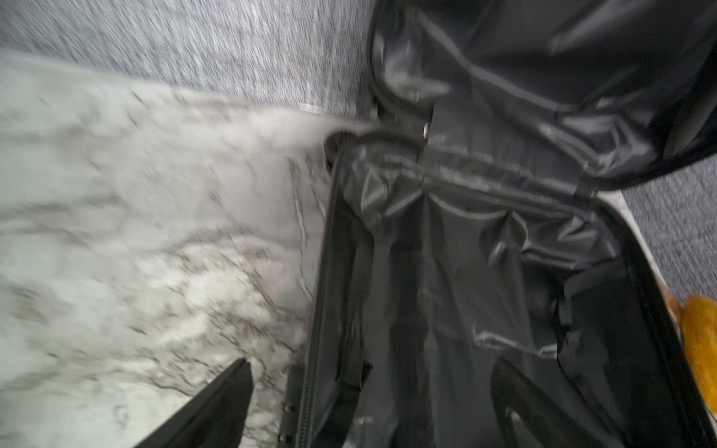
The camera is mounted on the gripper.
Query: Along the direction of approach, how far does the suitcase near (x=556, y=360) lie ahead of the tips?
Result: 17.0 centimeters
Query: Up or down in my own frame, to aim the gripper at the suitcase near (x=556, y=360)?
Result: Down
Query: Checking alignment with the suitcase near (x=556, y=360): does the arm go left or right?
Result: Right
